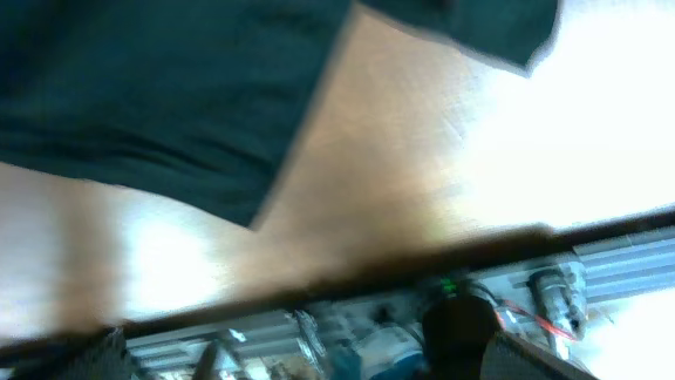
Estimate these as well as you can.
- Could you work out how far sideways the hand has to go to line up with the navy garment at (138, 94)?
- 131 millimetres left
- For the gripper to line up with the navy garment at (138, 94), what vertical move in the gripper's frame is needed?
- 31 millimetres up
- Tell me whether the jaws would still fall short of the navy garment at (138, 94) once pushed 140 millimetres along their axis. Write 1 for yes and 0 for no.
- 1
